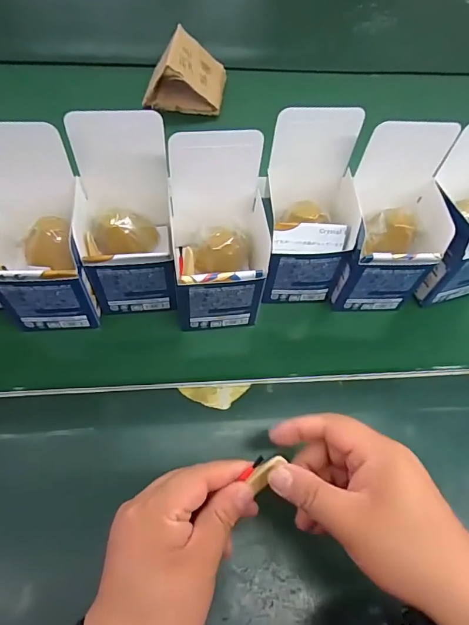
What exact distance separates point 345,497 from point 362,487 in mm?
13

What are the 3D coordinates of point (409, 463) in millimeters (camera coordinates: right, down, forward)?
(111, 96, 259)

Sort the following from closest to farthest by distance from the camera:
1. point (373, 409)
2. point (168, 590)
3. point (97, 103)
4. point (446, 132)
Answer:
point (168, 590) < point (446, 132) < point (373, 409) < point (97, 103)

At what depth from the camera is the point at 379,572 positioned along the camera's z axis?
23.5 centimetres

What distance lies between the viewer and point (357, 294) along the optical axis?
436 millimetres

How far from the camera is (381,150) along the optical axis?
37.6cm

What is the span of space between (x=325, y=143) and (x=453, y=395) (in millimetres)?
282

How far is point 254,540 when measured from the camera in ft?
1.128

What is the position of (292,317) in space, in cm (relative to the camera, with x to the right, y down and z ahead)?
(6.9, 0.6, 48.1)

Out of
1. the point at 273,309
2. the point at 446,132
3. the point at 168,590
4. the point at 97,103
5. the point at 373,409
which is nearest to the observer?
the point at 168,590

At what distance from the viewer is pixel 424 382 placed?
0.421 meters

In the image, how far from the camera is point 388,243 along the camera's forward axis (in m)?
0.418

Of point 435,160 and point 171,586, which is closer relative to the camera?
point 171,586

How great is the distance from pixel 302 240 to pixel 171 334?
173mm

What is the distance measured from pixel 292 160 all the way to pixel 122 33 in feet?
2.178

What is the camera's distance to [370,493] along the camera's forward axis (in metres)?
0.251

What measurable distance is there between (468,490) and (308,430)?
0.658 ft

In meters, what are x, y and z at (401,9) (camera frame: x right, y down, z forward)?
(0.332, -0.603, 0.812)

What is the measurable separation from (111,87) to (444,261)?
67.8cm

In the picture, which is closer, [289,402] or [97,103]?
[289,402]

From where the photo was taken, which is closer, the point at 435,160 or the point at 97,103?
the point at 435,160

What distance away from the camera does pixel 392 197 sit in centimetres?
42.9

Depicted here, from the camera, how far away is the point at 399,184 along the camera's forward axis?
0.415 metres
